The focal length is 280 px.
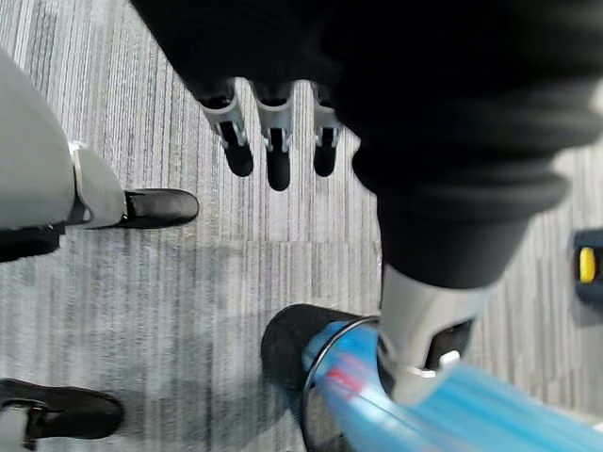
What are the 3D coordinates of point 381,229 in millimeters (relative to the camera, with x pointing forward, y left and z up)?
(68, -17, 1)

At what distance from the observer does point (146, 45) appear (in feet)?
1.655

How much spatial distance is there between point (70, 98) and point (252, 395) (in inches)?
23.77

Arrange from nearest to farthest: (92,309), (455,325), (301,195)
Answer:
(455,325) → (92,309) → (301,195)

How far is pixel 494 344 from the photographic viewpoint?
884mm

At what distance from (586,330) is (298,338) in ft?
4.730

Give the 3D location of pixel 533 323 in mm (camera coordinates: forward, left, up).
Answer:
(1004, -790, -316)

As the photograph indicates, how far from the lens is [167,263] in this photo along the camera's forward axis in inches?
19.49

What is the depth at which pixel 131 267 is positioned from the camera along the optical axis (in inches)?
18.62

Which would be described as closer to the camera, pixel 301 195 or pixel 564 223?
pixel 301 195

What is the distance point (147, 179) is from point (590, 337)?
1738mm

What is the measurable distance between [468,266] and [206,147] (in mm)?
549

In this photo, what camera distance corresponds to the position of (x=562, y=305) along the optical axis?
111.4 centimetres

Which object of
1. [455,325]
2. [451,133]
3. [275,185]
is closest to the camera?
[451,133]

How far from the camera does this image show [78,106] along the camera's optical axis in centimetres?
46.0

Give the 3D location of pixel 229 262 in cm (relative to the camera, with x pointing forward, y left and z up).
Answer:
(54.1, 15.2, -5.4)

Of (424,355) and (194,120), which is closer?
(424,355)

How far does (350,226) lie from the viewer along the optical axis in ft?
2.186

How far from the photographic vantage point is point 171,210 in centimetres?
47.7

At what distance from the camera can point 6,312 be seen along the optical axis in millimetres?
405

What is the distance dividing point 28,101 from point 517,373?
1.263 m

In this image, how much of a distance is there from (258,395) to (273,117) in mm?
564

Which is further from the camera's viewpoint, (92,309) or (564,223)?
(564,223)
